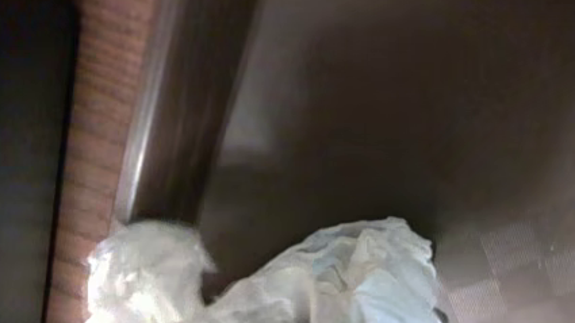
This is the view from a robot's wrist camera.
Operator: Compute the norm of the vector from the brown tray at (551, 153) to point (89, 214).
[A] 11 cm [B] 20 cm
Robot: [A]
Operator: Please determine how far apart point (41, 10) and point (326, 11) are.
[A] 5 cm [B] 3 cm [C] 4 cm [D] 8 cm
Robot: [A]
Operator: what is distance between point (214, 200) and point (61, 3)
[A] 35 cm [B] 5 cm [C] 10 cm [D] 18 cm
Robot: [B]
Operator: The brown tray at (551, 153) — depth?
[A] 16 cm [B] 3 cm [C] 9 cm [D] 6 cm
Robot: [C]
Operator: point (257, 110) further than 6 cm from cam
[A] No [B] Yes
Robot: [B]
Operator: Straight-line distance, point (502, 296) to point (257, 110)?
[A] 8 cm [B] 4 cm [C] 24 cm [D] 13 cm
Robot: [A]
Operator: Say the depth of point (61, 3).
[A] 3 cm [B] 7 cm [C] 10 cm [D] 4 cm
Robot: [C]
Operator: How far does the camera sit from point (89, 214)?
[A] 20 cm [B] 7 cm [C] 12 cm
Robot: [C]
